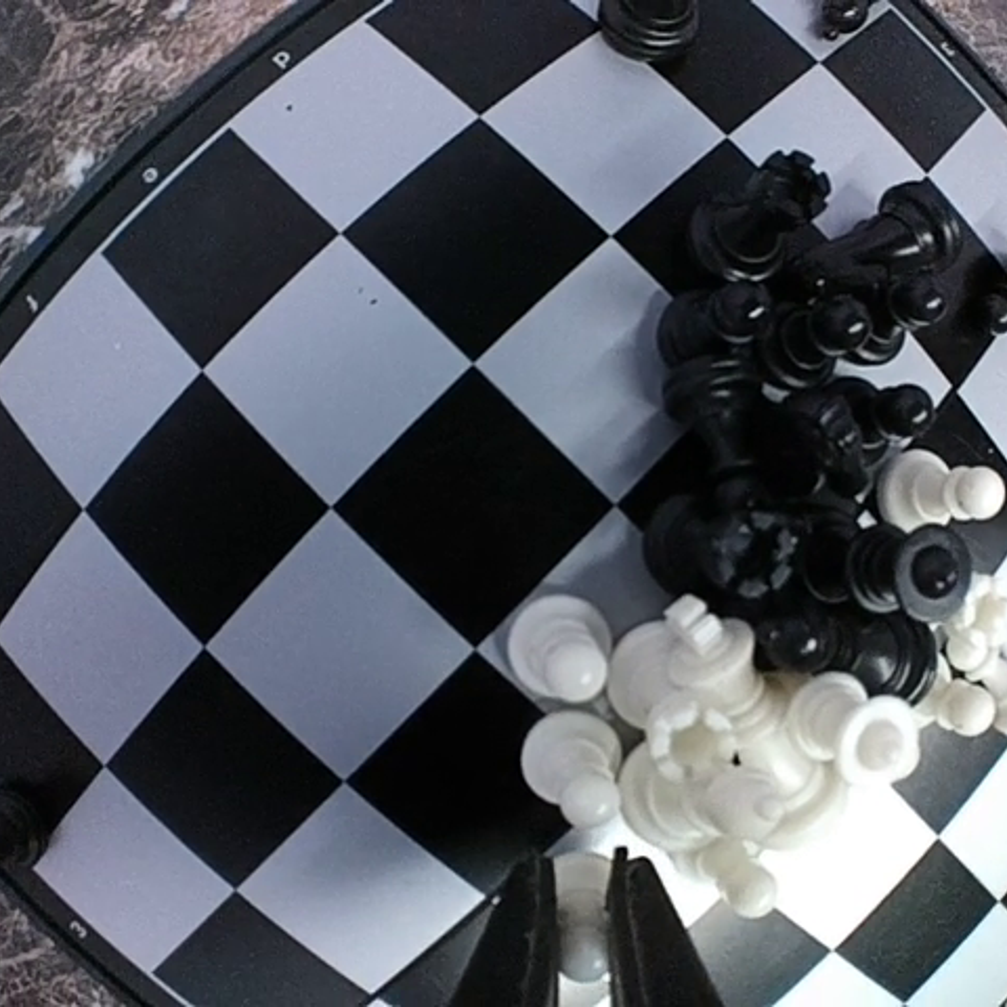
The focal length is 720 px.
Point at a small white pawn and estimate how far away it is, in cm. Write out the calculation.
Location: (559, 640)
Opposite edges: (548, 694), (572, 597)
Span in the image = sqrt((572 - 548)**2 + (694 - 597)**2) = 100 px
Real span ~ 1.5 cm
Distance = focal length * real span / span in the image = 720 * 1.5 / 100 = 10.8 cm
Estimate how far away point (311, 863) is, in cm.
10.7
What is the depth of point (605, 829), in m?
0.11
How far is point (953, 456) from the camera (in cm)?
12.3
